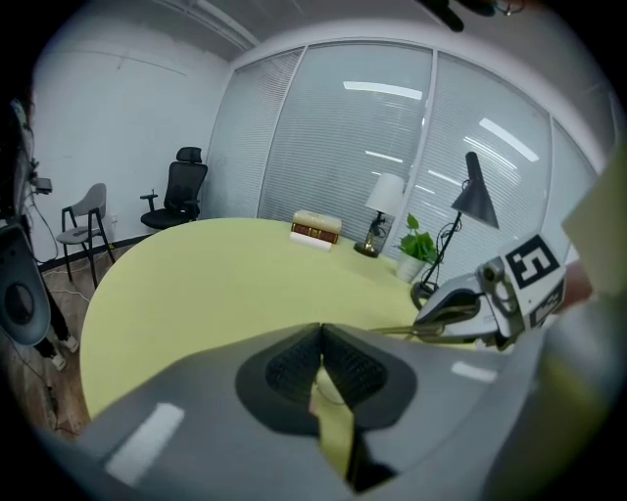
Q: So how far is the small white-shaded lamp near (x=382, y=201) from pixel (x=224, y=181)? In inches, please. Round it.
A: 63 inches
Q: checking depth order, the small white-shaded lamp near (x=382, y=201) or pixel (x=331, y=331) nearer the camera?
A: pixel (x=331, y=331)
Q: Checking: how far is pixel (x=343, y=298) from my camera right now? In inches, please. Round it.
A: 12 inches
